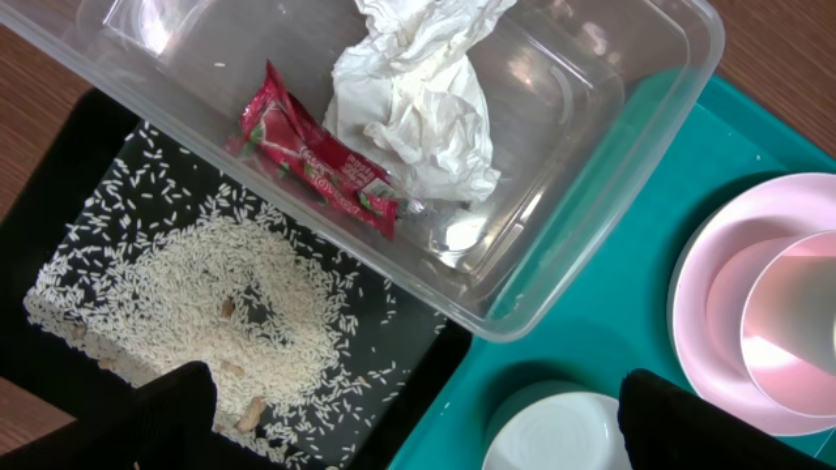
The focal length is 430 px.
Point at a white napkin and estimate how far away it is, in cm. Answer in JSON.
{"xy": [408, 110], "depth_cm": 25.2}
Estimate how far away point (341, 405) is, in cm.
30.2
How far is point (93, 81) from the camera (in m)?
0.179
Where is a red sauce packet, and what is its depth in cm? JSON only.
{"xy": [280, 128], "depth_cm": 25.6}
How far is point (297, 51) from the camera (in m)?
0.275
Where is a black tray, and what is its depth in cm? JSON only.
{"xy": [50, 370], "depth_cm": 28.6}
